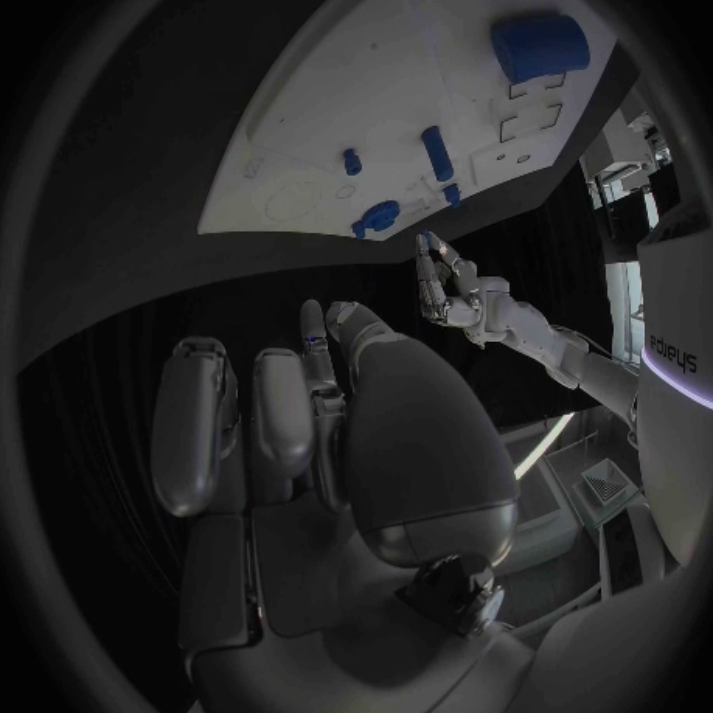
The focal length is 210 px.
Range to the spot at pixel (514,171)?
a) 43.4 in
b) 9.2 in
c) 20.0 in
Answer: b) 9.2 in
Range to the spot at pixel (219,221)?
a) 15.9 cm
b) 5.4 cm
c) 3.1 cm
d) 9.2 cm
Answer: a) 15.9 cm
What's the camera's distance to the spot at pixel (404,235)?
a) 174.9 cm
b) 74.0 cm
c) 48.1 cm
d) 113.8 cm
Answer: c) 48.1 cm
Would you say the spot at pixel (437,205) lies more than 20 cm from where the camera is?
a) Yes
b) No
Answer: a) Yes
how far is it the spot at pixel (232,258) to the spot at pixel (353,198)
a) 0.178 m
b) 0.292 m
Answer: a) 0.178 m
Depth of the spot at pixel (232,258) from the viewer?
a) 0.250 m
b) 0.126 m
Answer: a) 0.250 m
